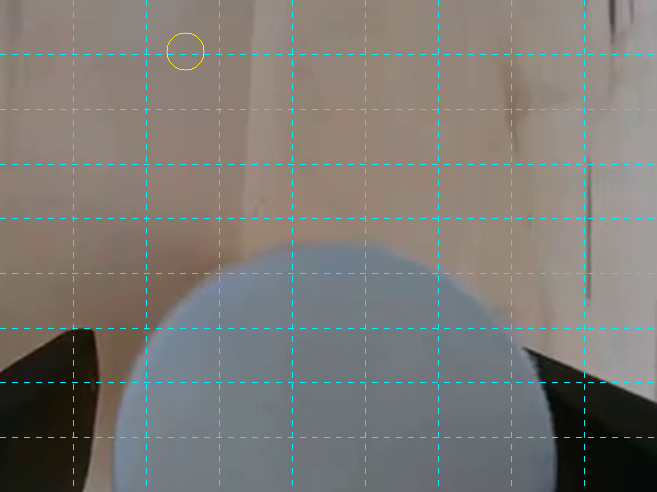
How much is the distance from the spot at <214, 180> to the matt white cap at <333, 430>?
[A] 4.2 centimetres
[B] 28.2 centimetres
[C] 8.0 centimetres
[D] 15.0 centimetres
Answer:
C
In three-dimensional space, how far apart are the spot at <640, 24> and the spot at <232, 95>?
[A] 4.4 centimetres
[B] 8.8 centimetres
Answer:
B
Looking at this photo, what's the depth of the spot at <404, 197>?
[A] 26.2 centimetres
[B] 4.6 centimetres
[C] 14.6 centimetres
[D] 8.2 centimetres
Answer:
C
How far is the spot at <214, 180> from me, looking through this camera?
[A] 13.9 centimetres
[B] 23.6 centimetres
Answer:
A
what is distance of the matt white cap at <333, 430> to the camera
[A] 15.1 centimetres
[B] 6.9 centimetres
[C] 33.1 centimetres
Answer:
B
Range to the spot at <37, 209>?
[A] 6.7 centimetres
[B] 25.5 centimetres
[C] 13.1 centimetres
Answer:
C
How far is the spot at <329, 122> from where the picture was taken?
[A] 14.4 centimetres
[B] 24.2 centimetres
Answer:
A
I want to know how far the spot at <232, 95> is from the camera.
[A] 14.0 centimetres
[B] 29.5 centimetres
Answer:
A
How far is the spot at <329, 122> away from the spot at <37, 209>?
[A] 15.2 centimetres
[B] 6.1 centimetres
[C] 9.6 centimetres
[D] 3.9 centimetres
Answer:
B
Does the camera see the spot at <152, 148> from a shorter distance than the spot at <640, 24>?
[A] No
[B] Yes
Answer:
B
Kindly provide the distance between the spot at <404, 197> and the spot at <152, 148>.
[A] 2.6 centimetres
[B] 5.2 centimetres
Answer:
B
